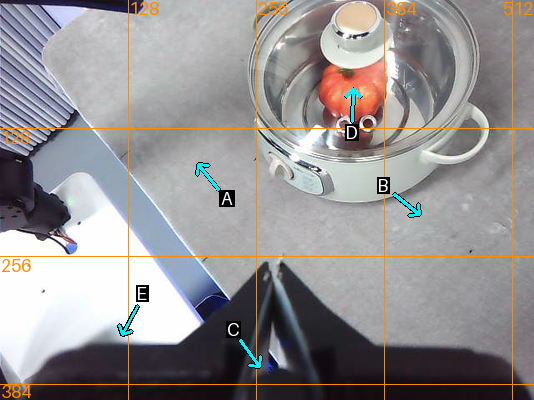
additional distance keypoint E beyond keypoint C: 15.2in
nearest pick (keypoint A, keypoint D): keypoint D
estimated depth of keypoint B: 18.6in
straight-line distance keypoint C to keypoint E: 17.7in
